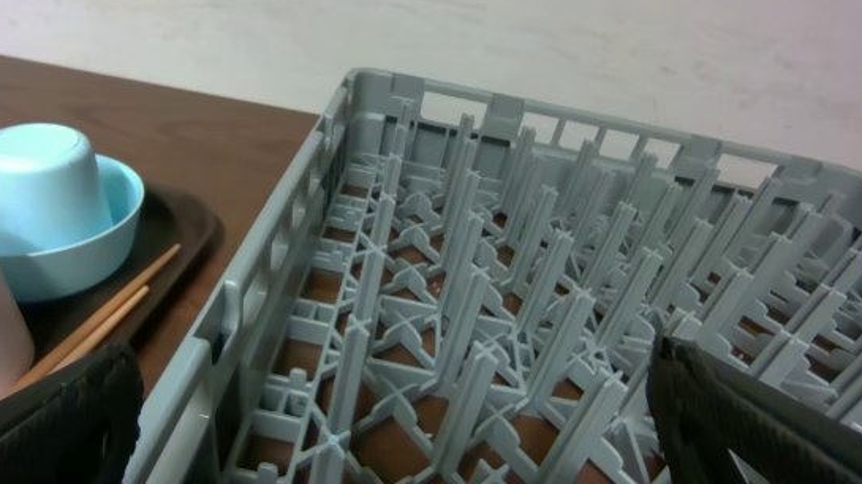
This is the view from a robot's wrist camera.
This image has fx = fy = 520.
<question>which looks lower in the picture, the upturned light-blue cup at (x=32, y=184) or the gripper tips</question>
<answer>The gripper tips are lower in the picture.</answer>
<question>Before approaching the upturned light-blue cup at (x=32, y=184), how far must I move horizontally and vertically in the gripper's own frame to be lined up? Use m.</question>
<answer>To center the upturned light-blue cup at (x=32, y=184) on the tool axis, the gripper moves 0.186 m to the left and 0.034 m down.</answer>
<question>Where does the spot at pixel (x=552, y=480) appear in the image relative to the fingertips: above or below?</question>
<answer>In the image, the spot at pixel (x=552, y=480) is below the fingertips.</answer>
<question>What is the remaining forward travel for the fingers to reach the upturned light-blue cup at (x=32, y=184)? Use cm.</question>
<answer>Looks like 17.3 cm.</answer>
